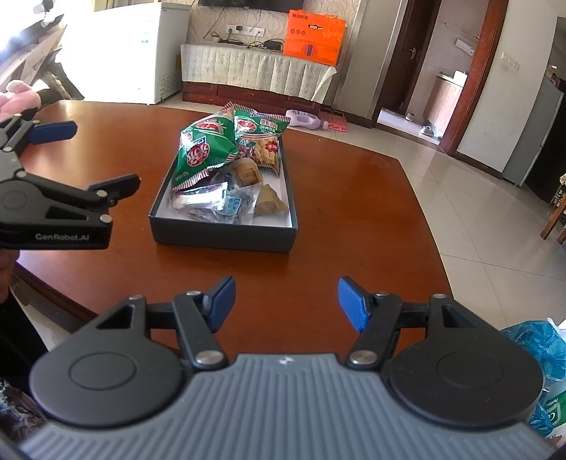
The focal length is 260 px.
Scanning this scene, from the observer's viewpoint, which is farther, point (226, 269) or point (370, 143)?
point (370, 143)

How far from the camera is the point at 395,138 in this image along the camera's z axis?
90.05 inches

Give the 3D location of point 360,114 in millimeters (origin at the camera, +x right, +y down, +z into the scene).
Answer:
(669, -945, 2252)

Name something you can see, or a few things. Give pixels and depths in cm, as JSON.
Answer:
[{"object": "tabletop", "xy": [318, 226], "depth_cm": 36.7}, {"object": "snack box", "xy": [226, 233], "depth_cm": 28.3}]

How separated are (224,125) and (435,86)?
368.8cm

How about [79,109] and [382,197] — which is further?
[79,109]

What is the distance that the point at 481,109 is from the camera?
1967mm

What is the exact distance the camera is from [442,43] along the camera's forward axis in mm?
2519

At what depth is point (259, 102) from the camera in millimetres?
1939

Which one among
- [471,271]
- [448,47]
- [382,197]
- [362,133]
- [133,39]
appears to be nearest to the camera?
[382,197]

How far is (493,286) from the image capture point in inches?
39.78

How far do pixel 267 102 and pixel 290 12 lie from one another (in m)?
0.746

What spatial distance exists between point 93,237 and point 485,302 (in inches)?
53.79

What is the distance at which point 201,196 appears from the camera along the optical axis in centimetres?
30.8

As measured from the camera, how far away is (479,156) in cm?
228.8

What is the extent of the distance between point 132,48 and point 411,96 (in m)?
3.352

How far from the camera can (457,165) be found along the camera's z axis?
2.226 m

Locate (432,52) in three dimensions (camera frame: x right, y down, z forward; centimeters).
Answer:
(196.1, -222.5, 265.0)
